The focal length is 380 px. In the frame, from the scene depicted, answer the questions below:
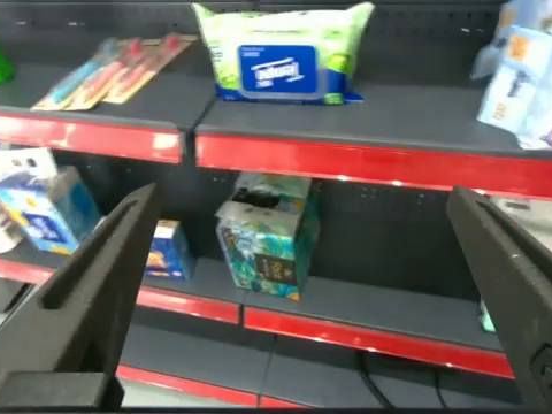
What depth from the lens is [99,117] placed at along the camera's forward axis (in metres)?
0.47

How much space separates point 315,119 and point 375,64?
168 mm

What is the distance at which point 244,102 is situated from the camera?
1.584 feet

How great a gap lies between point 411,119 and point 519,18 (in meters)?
0.16

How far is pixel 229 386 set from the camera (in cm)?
91.5

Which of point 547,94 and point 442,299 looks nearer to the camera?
point 547,94

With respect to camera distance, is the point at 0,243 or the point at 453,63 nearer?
the point at 453,63

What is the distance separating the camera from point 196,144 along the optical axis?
1.481ft

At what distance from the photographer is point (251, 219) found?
0.61m

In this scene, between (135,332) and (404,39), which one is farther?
(135,332)

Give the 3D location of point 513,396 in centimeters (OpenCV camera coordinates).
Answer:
(57.9, 46.1, 90.0)

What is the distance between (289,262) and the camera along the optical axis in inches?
24.68

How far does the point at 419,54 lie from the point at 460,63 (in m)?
0.06

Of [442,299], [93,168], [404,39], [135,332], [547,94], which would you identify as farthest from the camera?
[135,332]

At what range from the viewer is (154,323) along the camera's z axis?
3.410 ft

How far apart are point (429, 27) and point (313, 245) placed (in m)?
0.42

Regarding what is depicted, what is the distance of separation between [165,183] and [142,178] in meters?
0.06

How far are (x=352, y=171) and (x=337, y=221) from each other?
40.8 centimetres

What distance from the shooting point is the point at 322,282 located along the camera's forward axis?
73.6 centimetres

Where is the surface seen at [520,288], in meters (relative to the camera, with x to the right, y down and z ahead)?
(0.055, 0.018, 0.084)

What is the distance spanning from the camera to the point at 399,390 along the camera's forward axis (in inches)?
35.63

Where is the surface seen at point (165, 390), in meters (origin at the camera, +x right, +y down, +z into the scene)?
(-0.296, 0.491, 0.995)

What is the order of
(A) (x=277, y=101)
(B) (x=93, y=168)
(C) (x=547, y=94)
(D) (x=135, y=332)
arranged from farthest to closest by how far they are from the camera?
(D) (x=135, y=332)
(B) (x=93, y=168)
(A) (x=277, y=101)
(C) (x=547, y=94)
